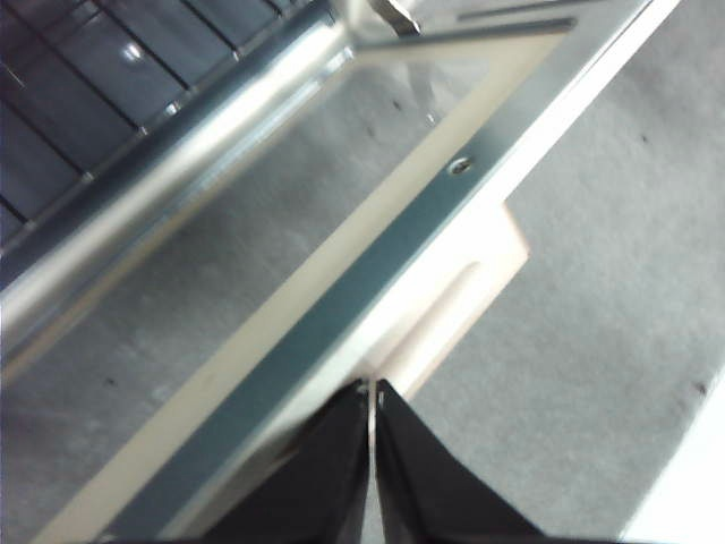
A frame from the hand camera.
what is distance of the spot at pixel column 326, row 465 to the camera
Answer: 8.3 centimetres
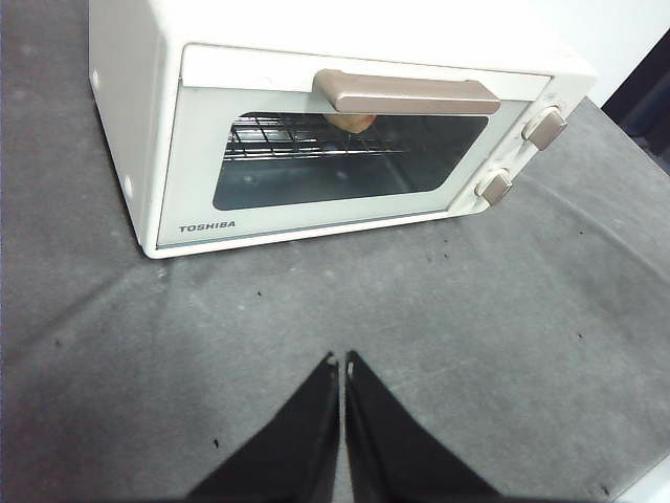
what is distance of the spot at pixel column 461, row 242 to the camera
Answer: 53.2 centimetres
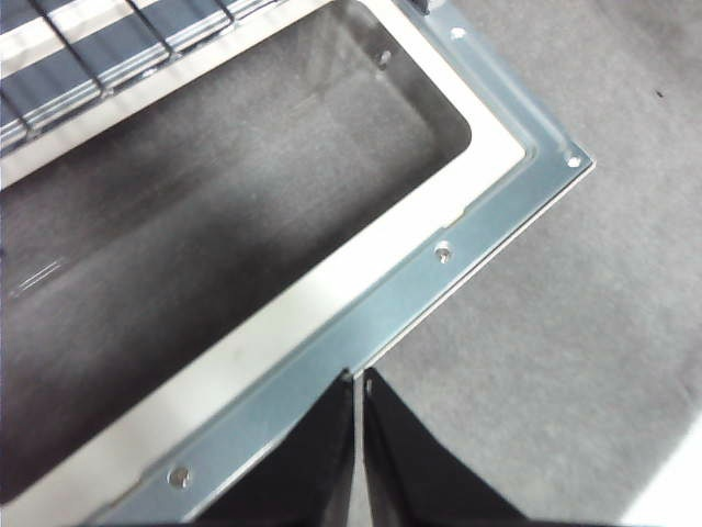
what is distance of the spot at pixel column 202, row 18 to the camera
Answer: 22.4 centimetres
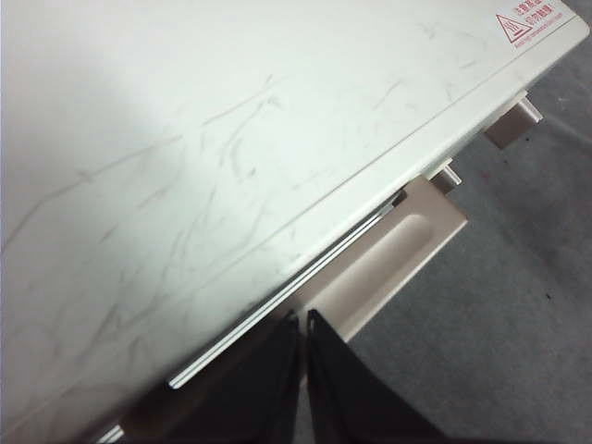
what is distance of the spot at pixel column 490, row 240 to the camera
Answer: 40.9 centimetres
